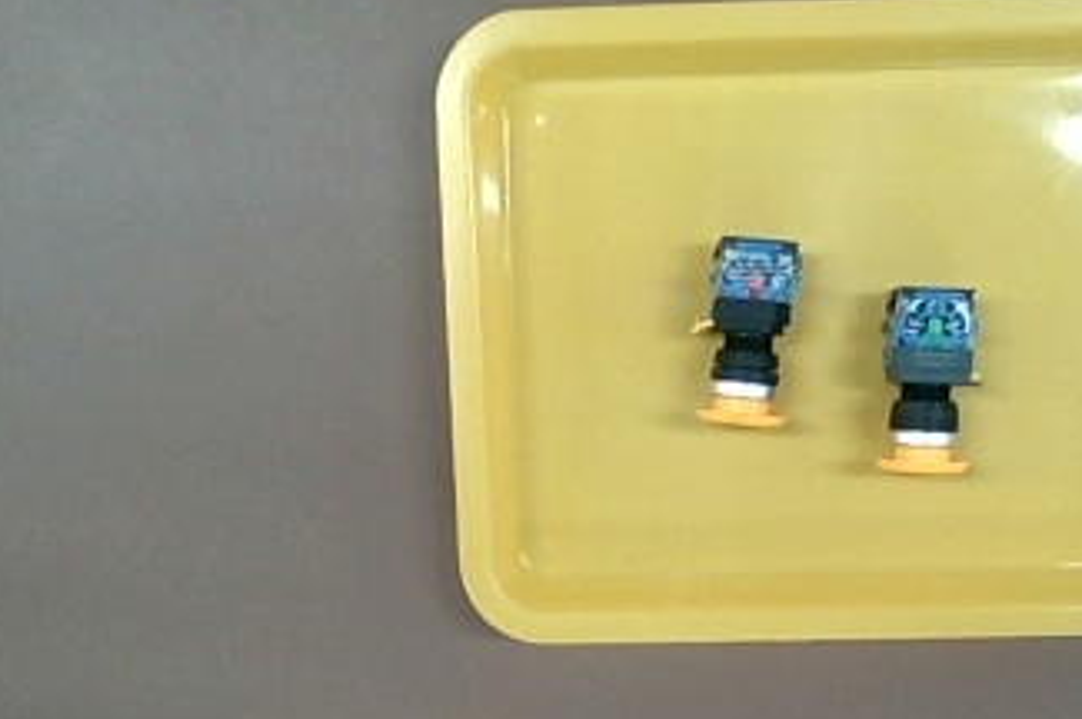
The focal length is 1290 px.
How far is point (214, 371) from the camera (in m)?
0.578
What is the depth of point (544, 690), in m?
0.601
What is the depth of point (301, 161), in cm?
55.8
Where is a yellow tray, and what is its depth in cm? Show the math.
Position in the image: (1050, 154)
Edge pixels: (846, 2), (863, 638)
Span in pixels = sqrt((863 - 846)^2 + (638 - 2)^2) = 636 px
Actual span: about 26.4 cm
Depth = focal length * actual span / span in pixels = 1290 * 26.4 / 636 = 53.5 cm
